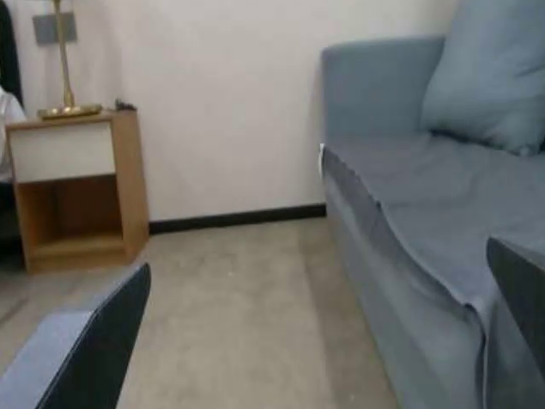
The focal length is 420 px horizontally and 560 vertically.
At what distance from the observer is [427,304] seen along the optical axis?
1.783 feet

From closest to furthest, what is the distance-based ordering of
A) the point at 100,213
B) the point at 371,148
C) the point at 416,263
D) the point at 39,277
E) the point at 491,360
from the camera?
the point at 491,360, the point at 416,263, the point at 371,148, the point at 39,277, the point at 100,213

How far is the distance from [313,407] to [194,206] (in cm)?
123.1

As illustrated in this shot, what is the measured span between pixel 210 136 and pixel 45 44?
74.7 centimetres

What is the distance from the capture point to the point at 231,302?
1.287m

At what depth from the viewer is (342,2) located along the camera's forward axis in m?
1.818

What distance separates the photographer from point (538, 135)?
1072mm

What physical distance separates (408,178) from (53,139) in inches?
49.68

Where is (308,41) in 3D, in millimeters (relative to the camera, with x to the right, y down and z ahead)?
(158, -530, 1842)

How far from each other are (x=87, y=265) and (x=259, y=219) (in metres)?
0.738

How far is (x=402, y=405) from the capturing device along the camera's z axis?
2.258 ft

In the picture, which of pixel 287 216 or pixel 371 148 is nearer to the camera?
pixel 371 148

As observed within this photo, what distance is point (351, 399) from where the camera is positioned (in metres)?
0.849

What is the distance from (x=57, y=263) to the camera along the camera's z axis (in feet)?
5.401

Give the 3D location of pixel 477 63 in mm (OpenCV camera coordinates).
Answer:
(630, -325, 1276)

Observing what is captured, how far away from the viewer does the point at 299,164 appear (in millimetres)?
1926

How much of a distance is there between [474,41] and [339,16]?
2.111 feet

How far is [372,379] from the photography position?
897 millimetres

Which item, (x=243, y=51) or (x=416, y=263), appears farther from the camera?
(x=243, y=51)

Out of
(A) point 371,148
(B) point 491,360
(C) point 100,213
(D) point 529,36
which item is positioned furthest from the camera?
(C) point 100,213

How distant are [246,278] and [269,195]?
0.564 metres

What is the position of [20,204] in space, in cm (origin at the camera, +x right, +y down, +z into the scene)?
(-93.6, -0.1, 159.1)
